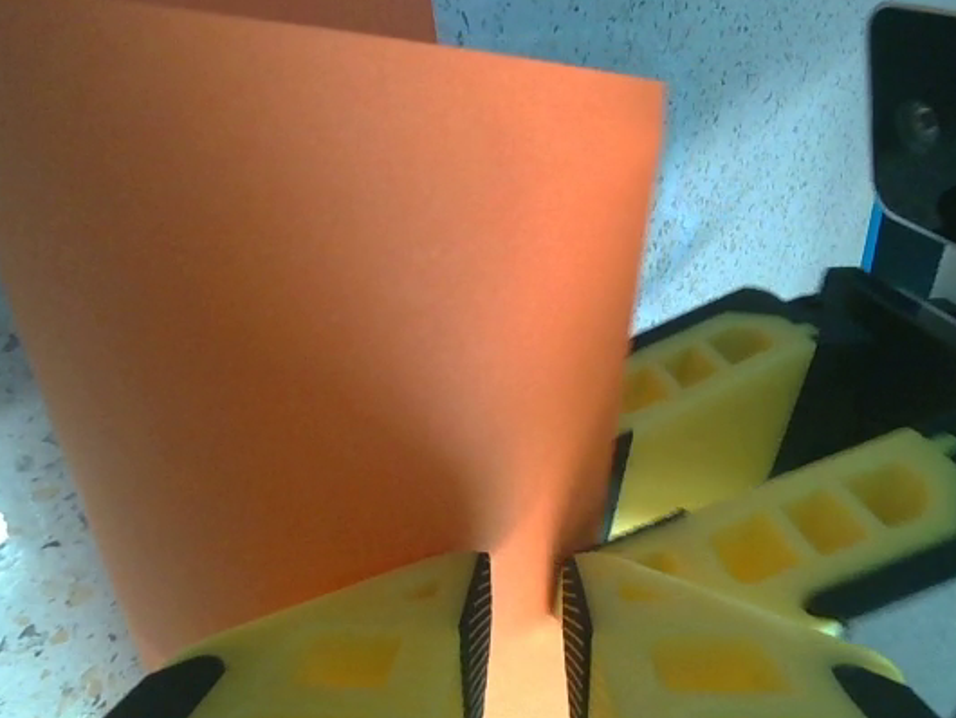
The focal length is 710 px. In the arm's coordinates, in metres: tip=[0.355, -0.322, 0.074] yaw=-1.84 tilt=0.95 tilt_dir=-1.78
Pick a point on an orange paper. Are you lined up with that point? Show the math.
Orange paper: at (314, 249)
Spot straight below the gripper: (493, 565)
Error right in the picture ≈ -0.013 m
Error up in the picture ≈ 0.045 m
Picture right, in the arm's axes = (cos(yaw), sin(yaw)) = (cos(-1.84), sin(-1.84)) = (-0.266, -0.964)
Picture up, in the arm's axes = (-sin(yaw), cos(yaw)) = (0.964, -0.266)
Move = error right * picture right + error up * picture up = -0.013 * (-0.266, -0.964) + 0.045 * (0.964, -0.266) = (0.047, 0.001) m
Target = tip + move = (0.355, -0.322) + (0.047, 0.001) = (0.402, -0.321) m
Length of the move = sqrt(0.047^2 + 0.001^2) = 0.047 m
Lined up (within 0.02 m)? 0.047 >= 0.02, so no
